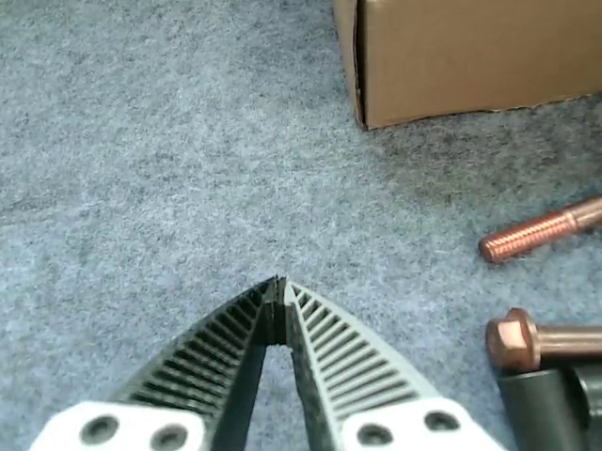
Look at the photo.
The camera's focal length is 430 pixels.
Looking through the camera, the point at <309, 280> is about 143 millimetres away.
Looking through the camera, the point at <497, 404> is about 127 millimetres away.
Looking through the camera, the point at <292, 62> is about 171 millimetres away.
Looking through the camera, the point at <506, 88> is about 153 millimetres away.
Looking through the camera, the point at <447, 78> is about 143 millimetres away.
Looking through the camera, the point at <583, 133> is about 152 millimetres away.
